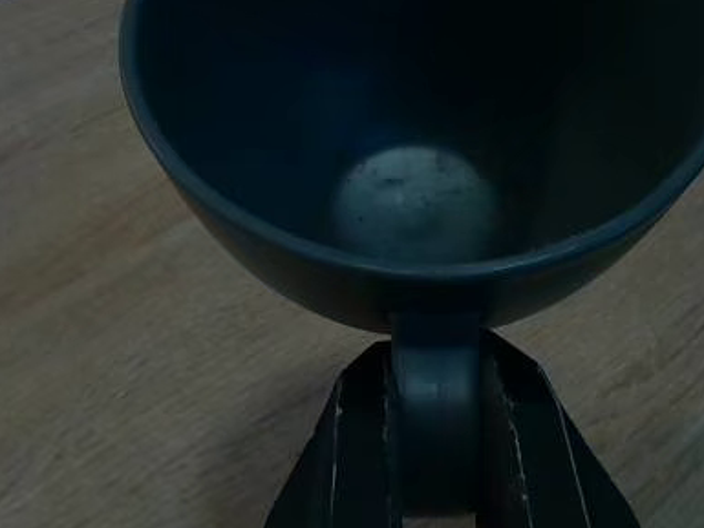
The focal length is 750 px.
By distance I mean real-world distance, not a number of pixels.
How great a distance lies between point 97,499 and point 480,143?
0.431 ft

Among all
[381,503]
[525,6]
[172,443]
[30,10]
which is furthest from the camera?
[30,10]

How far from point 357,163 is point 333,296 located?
0.076m

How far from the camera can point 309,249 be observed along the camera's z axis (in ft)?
0.269

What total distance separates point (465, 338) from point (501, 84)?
0.244ft

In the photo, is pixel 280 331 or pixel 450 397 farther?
pixel 280 331

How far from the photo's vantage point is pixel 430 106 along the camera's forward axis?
160 mm

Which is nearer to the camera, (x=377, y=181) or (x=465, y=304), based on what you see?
(x=465, y=304)

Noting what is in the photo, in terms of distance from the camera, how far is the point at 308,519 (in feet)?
0.243

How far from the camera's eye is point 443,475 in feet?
0.297

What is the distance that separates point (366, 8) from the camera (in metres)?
0.144

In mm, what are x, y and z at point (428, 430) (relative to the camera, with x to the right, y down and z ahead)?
(10, 20, 91)

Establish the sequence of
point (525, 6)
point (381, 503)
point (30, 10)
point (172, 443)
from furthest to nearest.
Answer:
point (30, 10) > point (172, 443) > point (525, 6) > point (381, 503)

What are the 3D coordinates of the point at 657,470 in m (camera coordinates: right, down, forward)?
(0.084, 0.056, 0.200)

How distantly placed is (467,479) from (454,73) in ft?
0.300

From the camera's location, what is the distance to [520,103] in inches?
5.89

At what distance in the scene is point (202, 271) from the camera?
246 mm

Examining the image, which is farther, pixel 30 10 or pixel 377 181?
pixel 30 10

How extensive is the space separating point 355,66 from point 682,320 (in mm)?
144

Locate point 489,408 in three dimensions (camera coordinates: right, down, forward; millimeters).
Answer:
(17, 17, 90)

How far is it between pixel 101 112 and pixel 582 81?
0.747 ft

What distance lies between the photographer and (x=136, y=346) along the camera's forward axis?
0.226m

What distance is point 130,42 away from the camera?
10.0 cm
